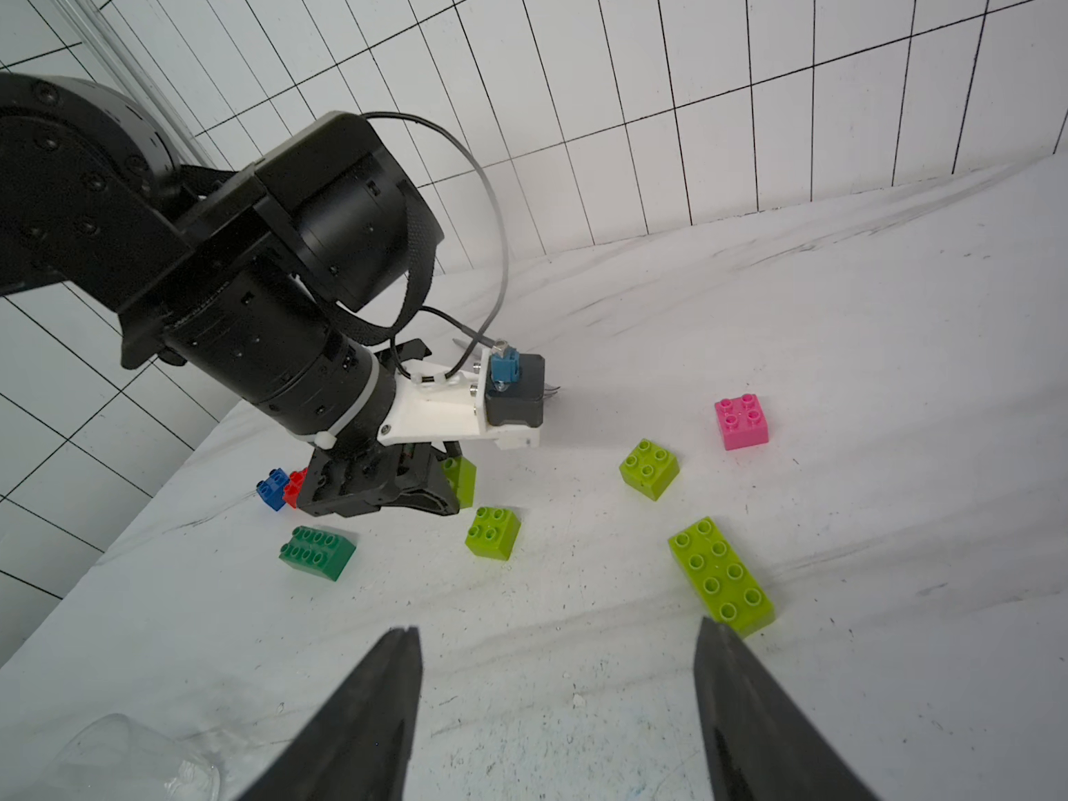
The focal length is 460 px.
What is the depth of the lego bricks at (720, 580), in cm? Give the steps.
Real size ~ 3.3 cm
Edge pixels: (699, 596), (744, 564)
Size in the image = sqrt((744 - 699)**2 + (596 - 564)**2) = 55 px
Distance from the camera = focal length * real size / size in the image = 460 * 3.3 / 55 = 27.6 cm
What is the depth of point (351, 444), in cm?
26.0
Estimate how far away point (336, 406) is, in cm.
24.3
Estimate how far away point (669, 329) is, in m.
0.479
